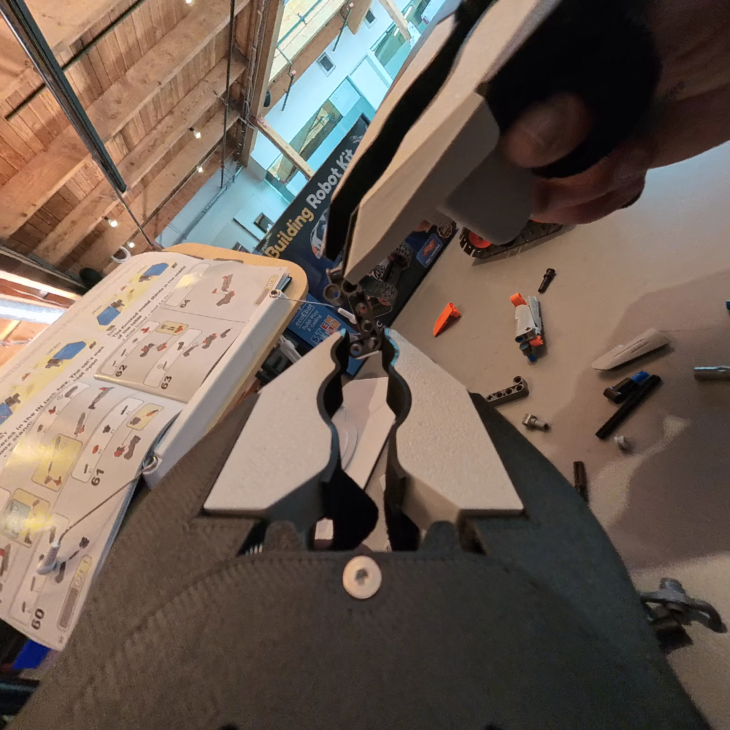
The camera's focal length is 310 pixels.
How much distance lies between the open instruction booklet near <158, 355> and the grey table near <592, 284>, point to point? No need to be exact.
39 cm
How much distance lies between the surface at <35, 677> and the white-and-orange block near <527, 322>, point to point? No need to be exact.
268 cm
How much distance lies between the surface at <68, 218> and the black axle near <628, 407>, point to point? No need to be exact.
621 cm
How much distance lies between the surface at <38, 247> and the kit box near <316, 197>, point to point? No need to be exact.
587 cm
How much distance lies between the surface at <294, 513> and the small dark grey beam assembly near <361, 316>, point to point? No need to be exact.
9 cm
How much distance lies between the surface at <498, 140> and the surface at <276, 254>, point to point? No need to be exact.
37 cm
